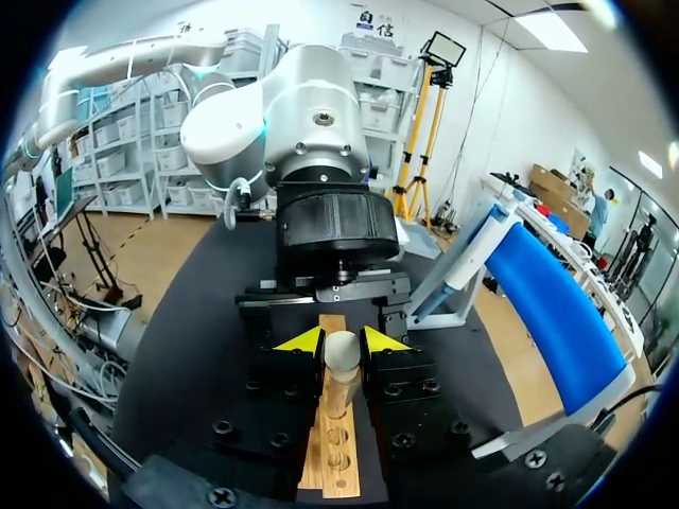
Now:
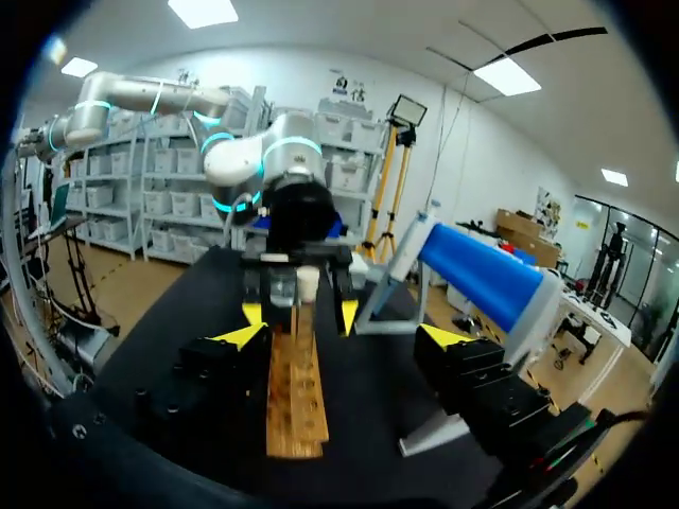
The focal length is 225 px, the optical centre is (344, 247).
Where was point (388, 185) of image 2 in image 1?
[422, 126]
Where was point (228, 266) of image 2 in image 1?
[243, 235]
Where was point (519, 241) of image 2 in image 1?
[552, 202]
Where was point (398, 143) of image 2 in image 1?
[432, 83]
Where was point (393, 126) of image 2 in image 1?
[427, 64]
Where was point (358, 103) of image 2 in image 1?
[385, 38]
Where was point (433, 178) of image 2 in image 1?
[468, 122]
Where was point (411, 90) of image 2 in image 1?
[445, 28]
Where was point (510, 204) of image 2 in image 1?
[546, 160]
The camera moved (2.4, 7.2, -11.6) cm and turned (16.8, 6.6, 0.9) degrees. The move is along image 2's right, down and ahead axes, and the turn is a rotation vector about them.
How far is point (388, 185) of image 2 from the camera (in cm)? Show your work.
Match in image 1: (422, 126)
Lens distortion: too large to triangulate
Depth ≈ 239.6 cm
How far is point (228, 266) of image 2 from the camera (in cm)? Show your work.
Match in image 1: (243, 235)
Lens distortion: too large to triangulate
Depth ≈ 62.1 cm
